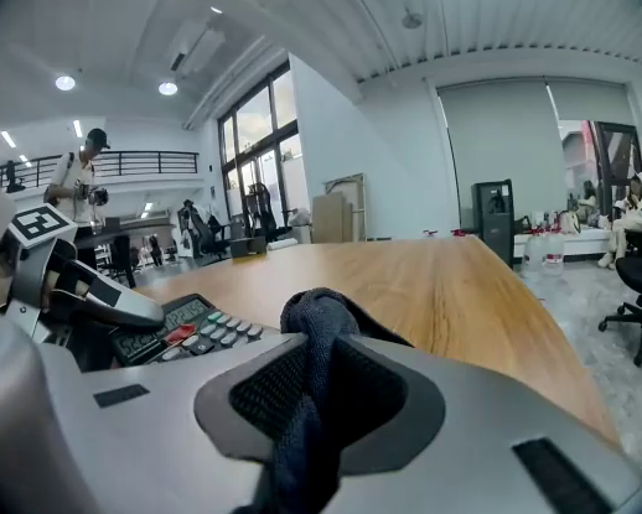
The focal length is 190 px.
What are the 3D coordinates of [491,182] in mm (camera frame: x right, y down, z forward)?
(1719, -727, 1404)

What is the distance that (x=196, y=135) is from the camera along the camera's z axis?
5.015 meters

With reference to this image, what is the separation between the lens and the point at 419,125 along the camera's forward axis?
2.017 meters

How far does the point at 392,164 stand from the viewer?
7.711 feet

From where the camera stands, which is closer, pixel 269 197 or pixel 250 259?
pixel 250 259

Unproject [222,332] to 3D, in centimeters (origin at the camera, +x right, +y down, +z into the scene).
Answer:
(-8.9, 6.9, 15.4)

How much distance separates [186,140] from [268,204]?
5.365 metres

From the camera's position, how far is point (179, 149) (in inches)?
184.98

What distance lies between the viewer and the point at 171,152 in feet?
14.900

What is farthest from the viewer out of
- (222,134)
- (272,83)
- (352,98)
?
(222,134)

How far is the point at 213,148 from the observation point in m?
4.821

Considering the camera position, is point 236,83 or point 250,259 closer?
point 250,259

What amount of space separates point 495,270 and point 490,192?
1.940 meters

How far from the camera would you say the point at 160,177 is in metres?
4.415

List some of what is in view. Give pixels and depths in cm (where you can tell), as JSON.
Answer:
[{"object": "cloth", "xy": [314, 354]}, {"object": "calculator", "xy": [182, 327], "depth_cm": 15.4}, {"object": "person", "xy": [87, 174]}]

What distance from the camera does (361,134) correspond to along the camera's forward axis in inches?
96.81

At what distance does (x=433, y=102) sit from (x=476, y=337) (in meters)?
3.050

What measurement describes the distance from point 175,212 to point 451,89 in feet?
24.879
